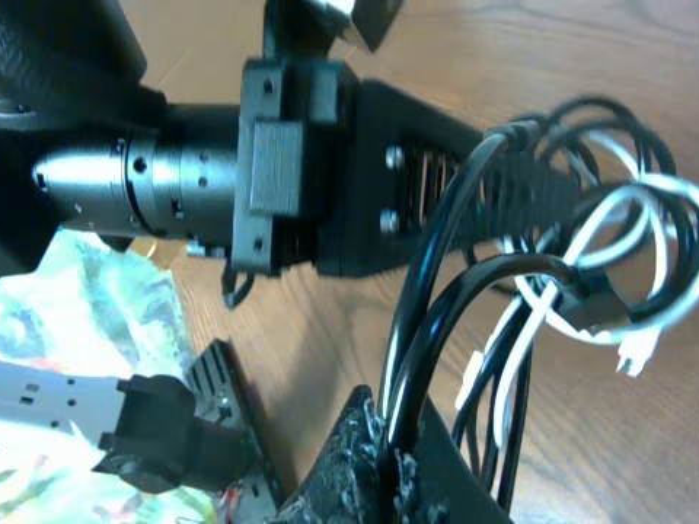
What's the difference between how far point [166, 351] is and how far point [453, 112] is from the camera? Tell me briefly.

About 43.7 cm.

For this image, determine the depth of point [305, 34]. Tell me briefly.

About 16.2 cm.

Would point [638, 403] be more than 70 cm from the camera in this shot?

no

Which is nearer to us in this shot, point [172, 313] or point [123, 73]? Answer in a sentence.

The nearer one is point [123, 73].

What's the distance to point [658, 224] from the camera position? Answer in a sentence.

The camera is 15.1 cm from point [658, 224].

